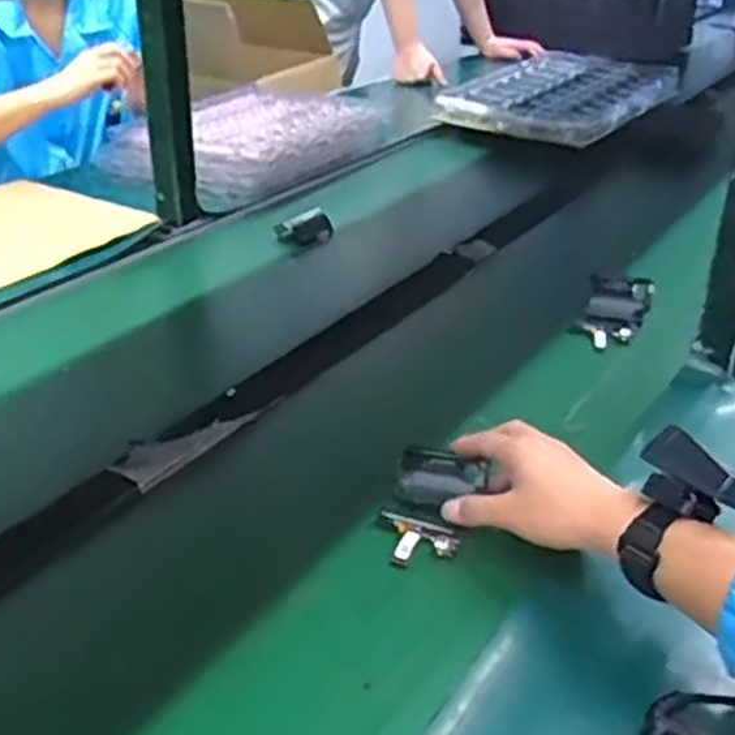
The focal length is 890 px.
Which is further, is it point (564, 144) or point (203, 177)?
point (564, 144)

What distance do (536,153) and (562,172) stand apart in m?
0.07

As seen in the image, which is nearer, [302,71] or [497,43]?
[302,71]

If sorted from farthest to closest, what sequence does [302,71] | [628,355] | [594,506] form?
1. [302,71]
2. [628,355]
3. [594,506]

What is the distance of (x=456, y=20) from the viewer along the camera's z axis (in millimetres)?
2314

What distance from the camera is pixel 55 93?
1.30 metres

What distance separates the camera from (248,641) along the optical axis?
0.59 m

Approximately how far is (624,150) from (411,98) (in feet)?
2.17

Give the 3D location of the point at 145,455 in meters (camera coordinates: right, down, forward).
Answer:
(-0.181, 0.072, 0.725)

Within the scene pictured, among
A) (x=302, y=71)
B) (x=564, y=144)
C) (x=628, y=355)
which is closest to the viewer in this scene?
(x=628, y=355)

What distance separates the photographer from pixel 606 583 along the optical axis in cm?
60.2

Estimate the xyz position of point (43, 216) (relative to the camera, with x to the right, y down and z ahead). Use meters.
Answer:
(-0.417, -0.194, 1.157)

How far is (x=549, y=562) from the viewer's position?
60.9 cm

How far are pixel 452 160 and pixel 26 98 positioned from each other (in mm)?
656

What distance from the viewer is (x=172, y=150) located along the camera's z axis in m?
1.13

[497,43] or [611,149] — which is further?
[497,43]

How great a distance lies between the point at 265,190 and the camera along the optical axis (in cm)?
125.8

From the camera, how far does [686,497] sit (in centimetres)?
52.0

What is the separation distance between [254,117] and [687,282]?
82.3cm

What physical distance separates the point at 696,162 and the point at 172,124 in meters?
0.80

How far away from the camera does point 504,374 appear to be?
0.89 m

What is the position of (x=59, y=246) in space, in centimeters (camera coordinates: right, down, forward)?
(-37.5, -14.7, 109.2)

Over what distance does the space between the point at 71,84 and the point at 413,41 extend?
91.1 centimetres
